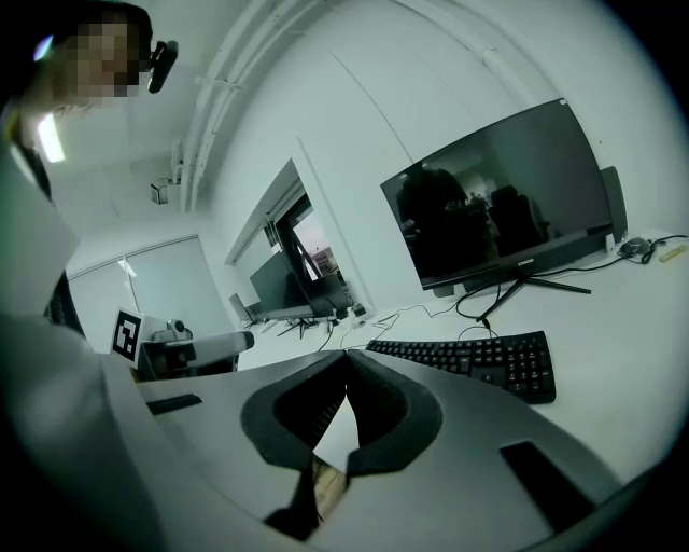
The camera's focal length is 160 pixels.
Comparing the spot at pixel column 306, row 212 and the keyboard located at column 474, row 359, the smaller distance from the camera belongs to the keyboard located at column 474, row 359.
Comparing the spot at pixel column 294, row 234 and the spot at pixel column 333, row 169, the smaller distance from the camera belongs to the spot at pixel column 333, row 169.
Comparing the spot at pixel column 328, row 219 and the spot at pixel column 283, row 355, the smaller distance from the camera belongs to the spot at pixel column 283, row 355.
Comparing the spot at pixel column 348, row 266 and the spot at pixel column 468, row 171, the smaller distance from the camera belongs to the spot at pixel column 468, row 171.
